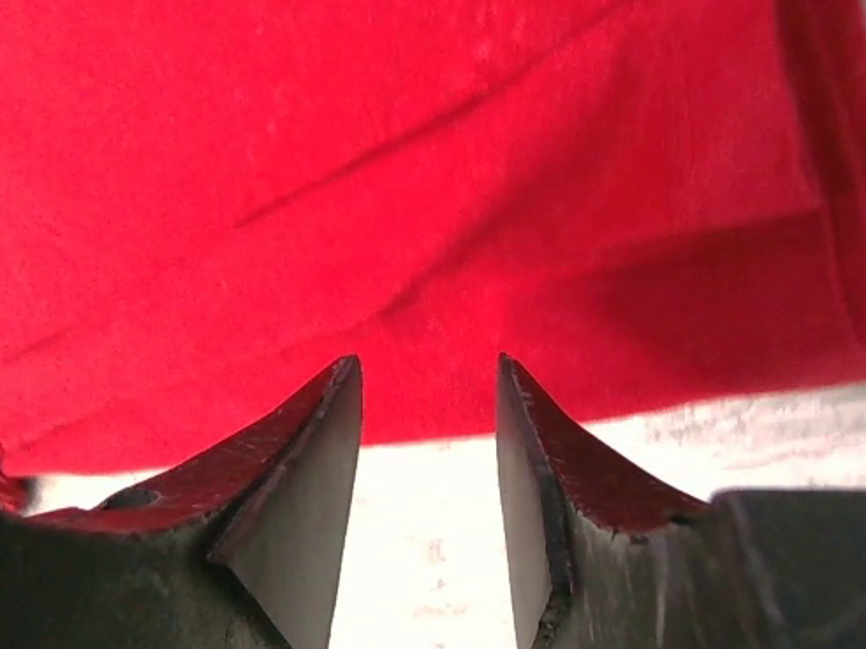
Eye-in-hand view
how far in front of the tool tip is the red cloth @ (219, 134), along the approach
approximately 3.6 inches
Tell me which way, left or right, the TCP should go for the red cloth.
left
